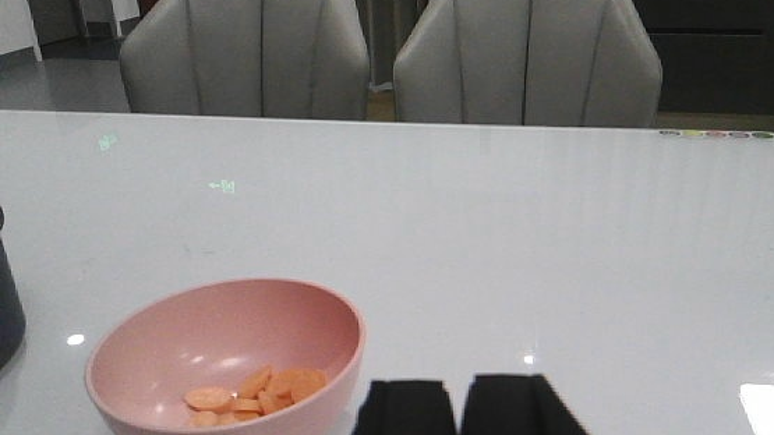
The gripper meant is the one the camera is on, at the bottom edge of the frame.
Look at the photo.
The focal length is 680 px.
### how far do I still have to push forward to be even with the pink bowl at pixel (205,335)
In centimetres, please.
25.7 centimeters

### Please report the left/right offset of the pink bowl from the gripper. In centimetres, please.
left by 14.3 centimeters

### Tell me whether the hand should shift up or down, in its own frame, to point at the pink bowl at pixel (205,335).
down

